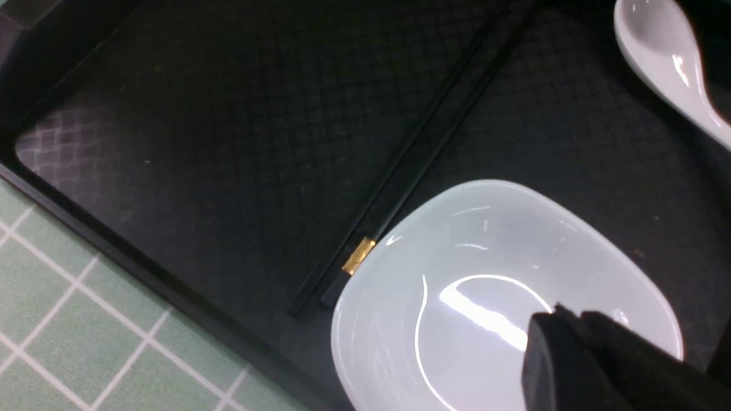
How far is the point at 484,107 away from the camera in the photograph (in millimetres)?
290

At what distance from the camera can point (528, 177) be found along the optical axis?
27.2 cm

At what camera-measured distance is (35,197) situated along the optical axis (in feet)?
0.92

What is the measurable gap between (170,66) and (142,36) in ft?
0.10

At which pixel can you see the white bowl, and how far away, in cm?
(457, 285), 23.8 cm

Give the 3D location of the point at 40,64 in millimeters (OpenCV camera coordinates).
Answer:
(-184, -80, 302)

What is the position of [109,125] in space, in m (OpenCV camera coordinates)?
(-0.145, -0.045, 0.300)

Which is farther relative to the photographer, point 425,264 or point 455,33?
point 455,33

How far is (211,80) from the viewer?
308 mm

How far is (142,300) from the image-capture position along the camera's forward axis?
0.855 ft

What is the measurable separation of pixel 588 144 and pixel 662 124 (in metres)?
0.04

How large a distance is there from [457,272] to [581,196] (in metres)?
0.08

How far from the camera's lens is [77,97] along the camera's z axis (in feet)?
1.01

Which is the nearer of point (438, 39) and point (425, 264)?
point (425, 264)

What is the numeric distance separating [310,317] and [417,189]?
0.281 ft

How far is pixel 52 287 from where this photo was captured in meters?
0.27

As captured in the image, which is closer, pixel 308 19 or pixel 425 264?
pixel 425 264

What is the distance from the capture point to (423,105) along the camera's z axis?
293 millimetres
